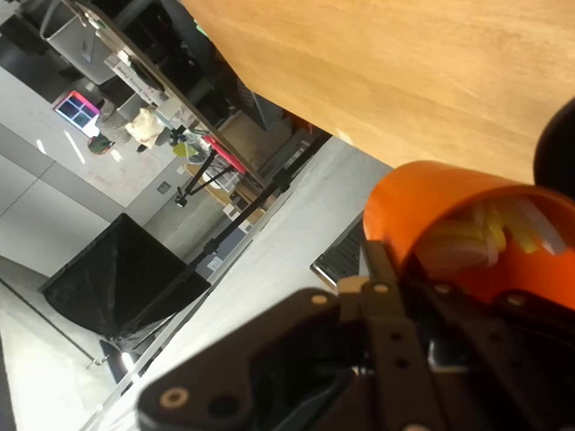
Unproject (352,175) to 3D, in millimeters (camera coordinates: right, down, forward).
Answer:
(334, -207, 2239)

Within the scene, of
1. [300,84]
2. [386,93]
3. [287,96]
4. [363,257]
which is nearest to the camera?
[363,257]

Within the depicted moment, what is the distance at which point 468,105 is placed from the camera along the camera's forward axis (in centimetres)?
27.7

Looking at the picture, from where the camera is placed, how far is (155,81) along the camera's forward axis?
2351 mm

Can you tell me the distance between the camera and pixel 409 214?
152mm

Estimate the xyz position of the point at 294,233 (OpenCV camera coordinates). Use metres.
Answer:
(0.037, 0.092, 2.271)

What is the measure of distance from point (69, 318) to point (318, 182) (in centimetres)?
129.1

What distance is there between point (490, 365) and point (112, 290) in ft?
4.809

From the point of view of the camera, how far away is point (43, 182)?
4980 mm

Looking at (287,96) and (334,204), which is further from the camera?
(334,204)

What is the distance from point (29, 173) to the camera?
4.885 meters

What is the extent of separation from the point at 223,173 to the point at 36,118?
258.9cm

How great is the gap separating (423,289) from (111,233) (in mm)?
1503

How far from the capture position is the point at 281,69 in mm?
502

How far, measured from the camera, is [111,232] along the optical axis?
1.497 meters

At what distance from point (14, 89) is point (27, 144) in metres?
0.618

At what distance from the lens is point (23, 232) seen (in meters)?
5.401

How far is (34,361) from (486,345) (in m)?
5.294

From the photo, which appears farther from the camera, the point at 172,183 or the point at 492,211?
the point at 172,183

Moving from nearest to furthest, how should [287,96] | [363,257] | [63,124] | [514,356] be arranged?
[514,356] < [363,257] < [287,96] < [63,124]

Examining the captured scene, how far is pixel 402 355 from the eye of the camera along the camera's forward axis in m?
0.090

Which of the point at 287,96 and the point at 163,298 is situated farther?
the point at 163,298

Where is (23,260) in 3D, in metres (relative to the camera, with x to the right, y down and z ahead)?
(-3.349, 0.575, 5.710)
